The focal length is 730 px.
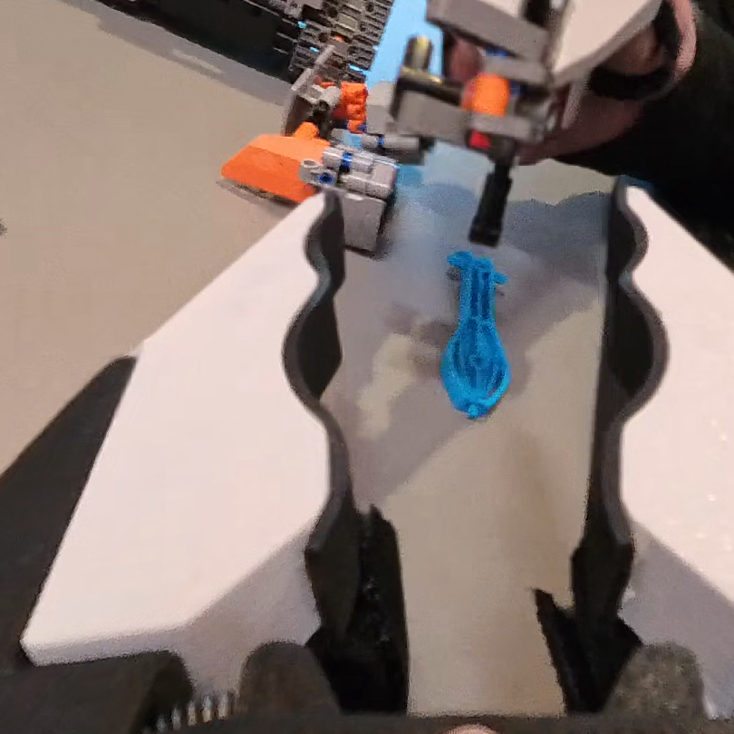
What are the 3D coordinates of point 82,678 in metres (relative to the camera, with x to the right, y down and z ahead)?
(-0.021, 0.024, 0.067)

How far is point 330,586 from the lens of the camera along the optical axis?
3.12 inches

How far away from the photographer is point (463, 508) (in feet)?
0.788

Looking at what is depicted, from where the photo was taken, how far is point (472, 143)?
0.502 feet

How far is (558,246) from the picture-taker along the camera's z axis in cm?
37.4

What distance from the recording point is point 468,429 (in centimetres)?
26.3

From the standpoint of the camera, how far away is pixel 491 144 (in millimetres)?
154

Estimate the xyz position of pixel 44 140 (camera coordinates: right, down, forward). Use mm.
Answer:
(-115, -87, 285)

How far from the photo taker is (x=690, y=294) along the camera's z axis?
9.6cm

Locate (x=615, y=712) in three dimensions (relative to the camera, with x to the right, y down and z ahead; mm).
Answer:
(20, 26, 57)

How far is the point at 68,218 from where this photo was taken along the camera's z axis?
263 mm

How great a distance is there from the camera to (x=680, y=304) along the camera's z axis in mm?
95
